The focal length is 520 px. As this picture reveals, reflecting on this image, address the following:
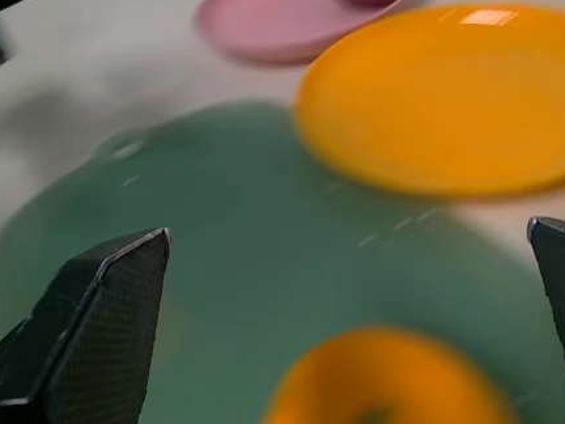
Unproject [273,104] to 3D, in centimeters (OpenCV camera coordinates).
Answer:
(-0.6, -7.5, 35.7)

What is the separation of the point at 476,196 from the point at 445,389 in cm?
13.0

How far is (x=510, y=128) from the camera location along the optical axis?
27.5 centimetres

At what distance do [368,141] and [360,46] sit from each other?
10.2 cm

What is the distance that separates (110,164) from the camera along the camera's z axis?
35.0cm

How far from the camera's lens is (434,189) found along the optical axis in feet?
0.81

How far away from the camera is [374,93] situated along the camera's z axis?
334mm

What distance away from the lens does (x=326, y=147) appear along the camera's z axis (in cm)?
29.5

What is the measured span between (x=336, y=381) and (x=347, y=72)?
10.04 inches

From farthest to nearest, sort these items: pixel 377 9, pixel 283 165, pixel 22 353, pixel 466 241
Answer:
pixel 377 9
pixel 283 165
pixel 466 241
pixel 22 353

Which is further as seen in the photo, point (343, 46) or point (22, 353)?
point (343, 46)

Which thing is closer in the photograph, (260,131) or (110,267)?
(110,267)

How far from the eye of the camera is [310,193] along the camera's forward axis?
0.923 feet

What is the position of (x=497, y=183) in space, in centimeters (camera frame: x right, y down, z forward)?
(10.2, -1.3, 24.0)

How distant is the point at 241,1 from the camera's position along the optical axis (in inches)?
19.34

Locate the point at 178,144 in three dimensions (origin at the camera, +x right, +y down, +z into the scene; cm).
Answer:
(-6.9, -4.5, 34.7)

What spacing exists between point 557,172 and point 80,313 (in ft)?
0.75

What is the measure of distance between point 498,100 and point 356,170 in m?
0.10

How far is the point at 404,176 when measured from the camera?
266mm

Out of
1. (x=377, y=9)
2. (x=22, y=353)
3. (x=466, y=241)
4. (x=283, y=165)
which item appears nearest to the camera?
(x=22, y=353)

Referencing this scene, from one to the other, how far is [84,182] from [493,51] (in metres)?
0.28

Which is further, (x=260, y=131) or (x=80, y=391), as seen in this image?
(x=260, y=131)

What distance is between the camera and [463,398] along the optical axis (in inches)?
5.20
